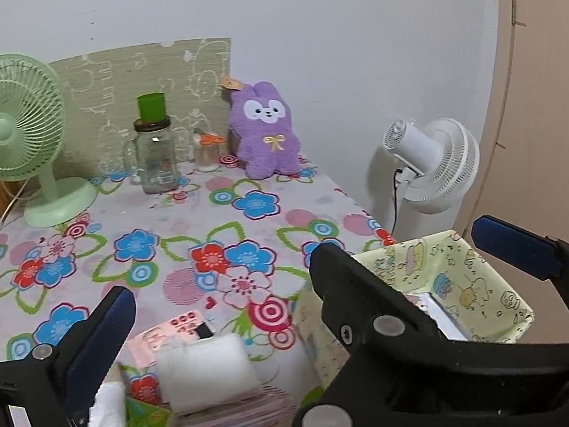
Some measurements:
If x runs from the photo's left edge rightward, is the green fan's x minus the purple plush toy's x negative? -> Yes
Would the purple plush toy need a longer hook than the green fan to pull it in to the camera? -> Yes
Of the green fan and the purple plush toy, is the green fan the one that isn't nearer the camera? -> No
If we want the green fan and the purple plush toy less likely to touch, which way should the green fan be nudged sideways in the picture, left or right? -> Left
